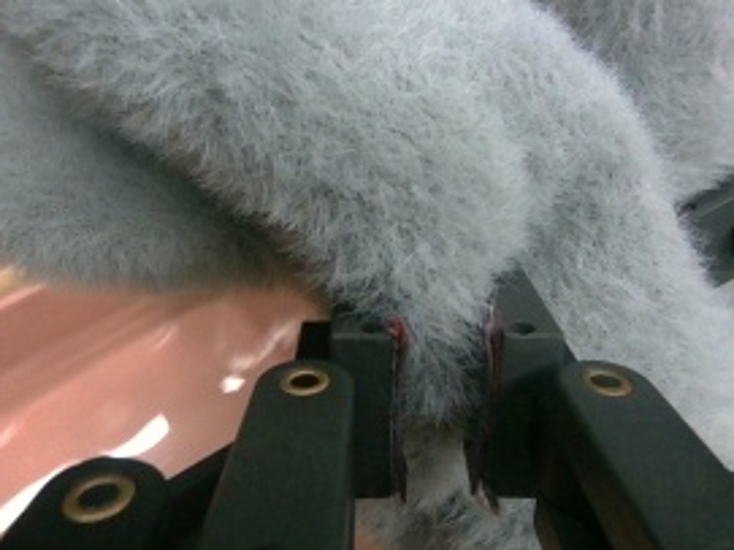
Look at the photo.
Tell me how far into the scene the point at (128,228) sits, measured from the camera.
95 mm.
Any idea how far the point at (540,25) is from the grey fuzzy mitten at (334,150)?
40 mm.
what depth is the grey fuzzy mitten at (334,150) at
82 mm.
